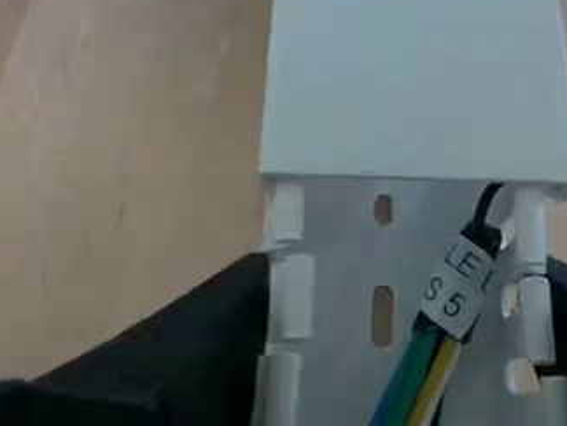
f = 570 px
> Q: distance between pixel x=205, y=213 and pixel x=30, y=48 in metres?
0.067
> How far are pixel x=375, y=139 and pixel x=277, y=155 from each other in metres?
0.015
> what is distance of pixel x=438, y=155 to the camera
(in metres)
0.085
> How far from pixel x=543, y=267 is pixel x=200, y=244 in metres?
0.080
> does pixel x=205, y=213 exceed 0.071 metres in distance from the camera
yes
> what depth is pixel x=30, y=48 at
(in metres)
0.155
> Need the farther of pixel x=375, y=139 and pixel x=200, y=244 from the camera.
pixel x=200, y=244
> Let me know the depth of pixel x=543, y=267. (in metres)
0.083
